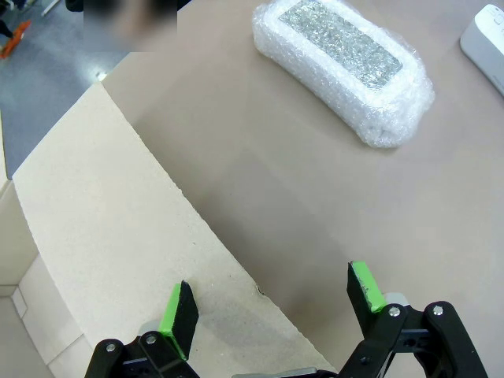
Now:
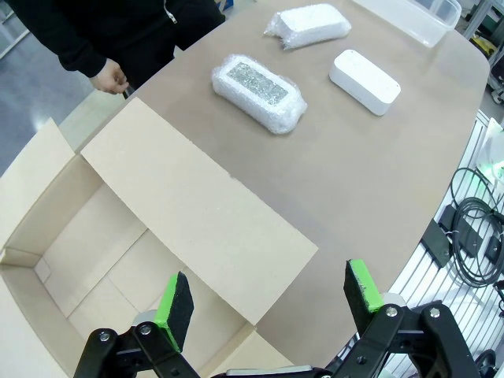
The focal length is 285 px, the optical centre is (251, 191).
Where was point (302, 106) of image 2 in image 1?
[427, 98]
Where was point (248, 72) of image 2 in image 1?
[322, 17]
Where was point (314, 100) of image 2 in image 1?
[441, 83]
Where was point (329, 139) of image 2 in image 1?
[463, 167]
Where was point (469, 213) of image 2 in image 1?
out of view
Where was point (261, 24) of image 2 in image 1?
out of view
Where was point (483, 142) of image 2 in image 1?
out of view
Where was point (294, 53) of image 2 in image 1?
out of view
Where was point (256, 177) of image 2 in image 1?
[323, 232]
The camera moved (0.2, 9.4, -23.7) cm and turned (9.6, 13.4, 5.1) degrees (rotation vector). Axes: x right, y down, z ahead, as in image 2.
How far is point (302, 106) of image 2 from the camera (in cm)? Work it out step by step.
In image 1: (427, 98)
Lens distortion: too large to triangulate
Estimated depth ≈ 46.9 cm
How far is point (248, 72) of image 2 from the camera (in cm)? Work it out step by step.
In image 1: (322, 17)
Lens distortion: too large to triangulate
Estimated depth ≈ 47.2 cm
